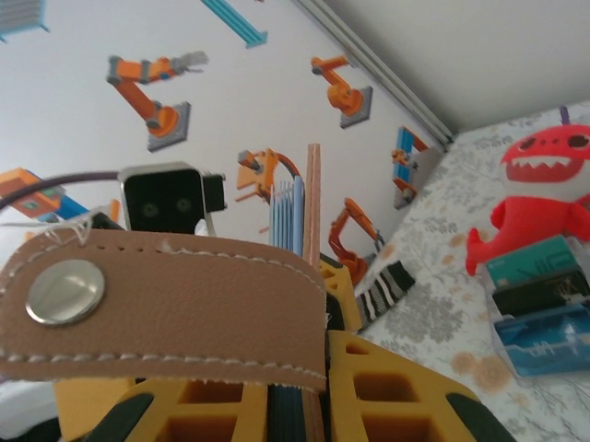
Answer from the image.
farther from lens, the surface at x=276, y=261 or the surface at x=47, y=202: The surface at x=47, y=202.
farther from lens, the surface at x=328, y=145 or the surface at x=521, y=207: The surface at x=328, y=145.
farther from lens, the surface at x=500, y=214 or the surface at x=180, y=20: The surface at x=180, y=20.
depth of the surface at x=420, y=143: 35.6 inches.
